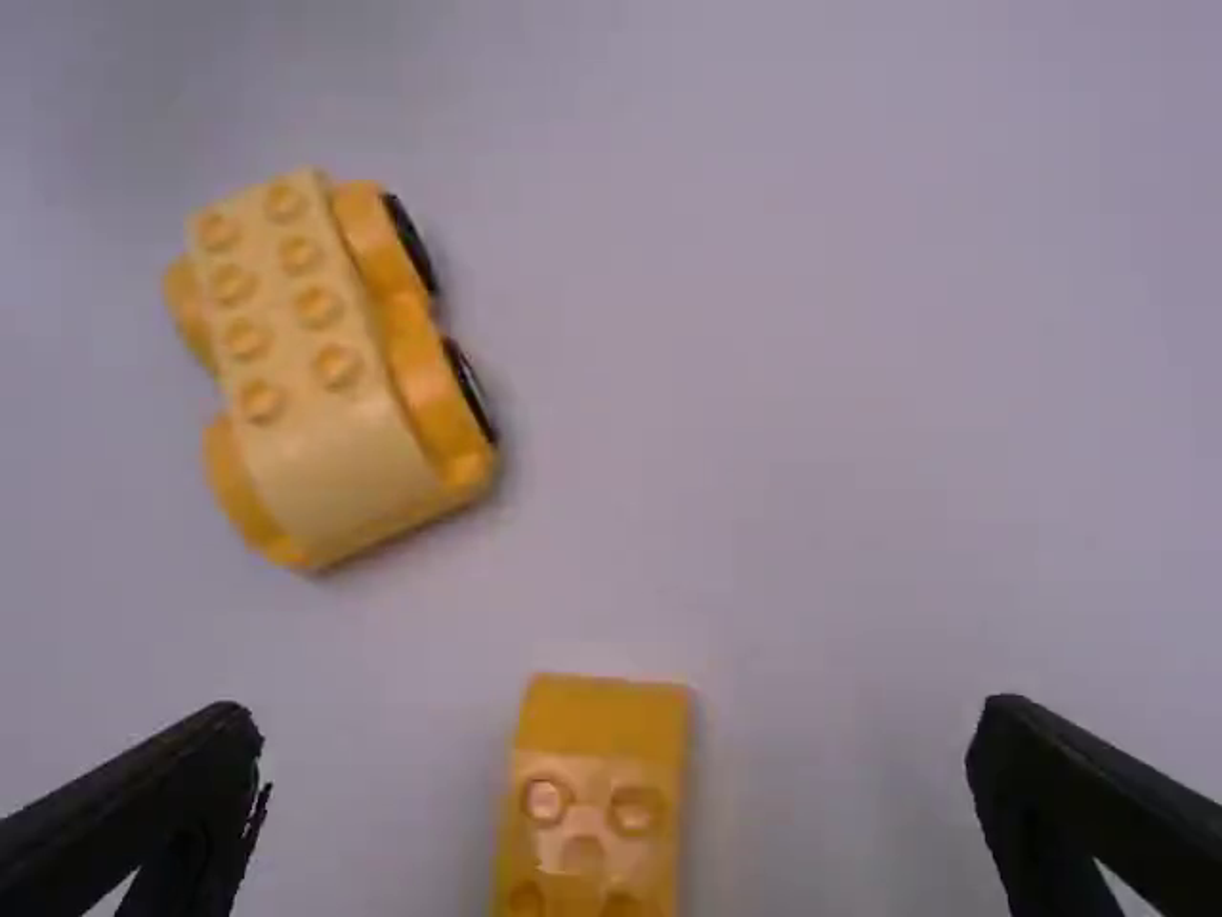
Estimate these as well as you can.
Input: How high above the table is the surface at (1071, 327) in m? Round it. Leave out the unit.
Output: 0.00
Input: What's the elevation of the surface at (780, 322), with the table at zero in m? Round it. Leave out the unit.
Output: 0.00
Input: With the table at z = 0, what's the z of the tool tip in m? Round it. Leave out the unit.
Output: 0.07
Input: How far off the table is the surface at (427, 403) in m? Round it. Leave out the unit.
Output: 0.03
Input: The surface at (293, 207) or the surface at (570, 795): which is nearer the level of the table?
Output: surface at (570, 795)
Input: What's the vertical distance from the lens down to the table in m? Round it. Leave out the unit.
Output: 0.17
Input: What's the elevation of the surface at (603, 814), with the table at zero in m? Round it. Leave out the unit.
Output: 0.02
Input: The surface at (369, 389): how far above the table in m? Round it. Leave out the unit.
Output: 0.04
